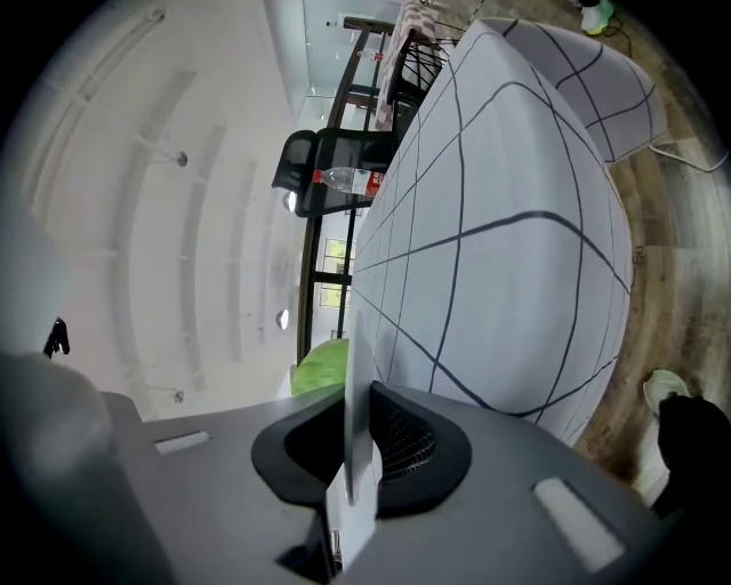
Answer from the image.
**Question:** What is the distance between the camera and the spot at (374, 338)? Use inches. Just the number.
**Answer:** 9.6

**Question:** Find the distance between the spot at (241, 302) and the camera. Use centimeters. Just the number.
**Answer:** 402.2

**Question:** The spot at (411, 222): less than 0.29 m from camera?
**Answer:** yes

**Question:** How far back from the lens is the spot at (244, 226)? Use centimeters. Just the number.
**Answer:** 365.0

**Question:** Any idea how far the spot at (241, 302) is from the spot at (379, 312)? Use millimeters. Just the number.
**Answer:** 5067

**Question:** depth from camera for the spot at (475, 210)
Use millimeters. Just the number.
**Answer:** 66

